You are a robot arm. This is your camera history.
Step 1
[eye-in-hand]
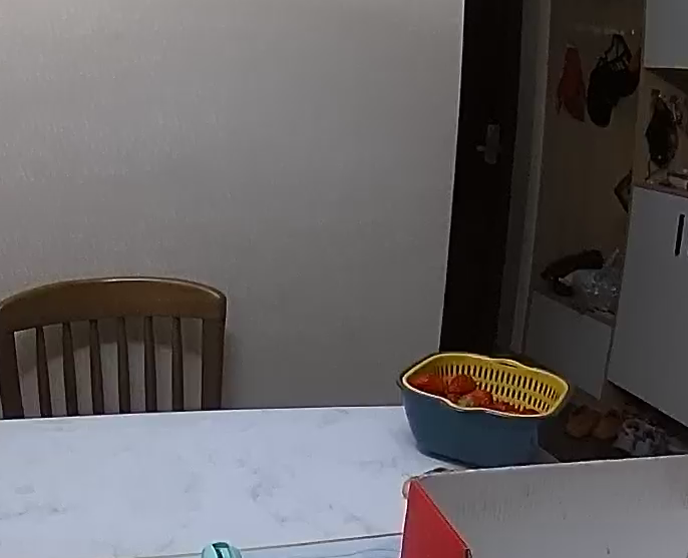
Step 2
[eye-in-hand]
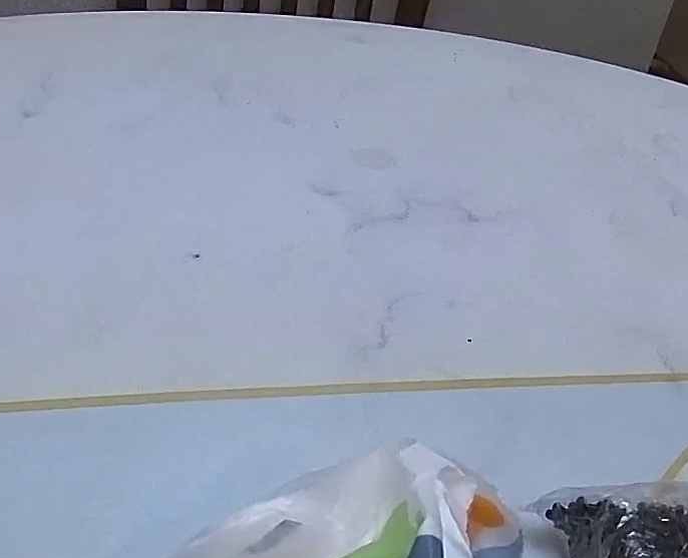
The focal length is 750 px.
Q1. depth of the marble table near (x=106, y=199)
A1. It's roughly 0.28 m from the lens.

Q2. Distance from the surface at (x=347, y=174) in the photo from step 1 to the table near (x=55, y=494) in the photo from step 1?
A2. That's roughly 1.07 m.

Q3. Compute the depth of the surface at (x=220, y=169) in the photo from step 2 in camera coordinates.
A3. I'd say 0.30 m.

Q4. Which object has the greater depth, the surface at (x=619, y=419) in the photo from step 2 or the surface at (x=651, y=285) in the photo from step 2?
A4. The surface at (x=651, y=285) in the photo from step 2 is the farther one.

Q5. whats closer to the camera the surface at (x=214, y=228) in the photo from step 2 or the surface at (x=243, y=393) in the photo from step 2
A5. The surface at (x=243, y=393) in the photo from step 2, it seems.

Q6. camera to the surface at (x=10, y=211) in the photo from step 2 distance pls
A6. 0.27 m from the camera.

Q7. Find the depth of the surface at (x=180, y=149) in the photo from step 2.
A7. I'd say 0.31 m.

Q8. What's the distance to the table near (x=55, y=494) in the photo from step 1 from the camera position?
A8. Roughly 0.64 m.

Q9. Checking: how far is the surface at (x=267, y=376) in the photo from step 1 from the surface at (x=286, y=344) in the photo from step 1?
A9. It's about 0.08 m.

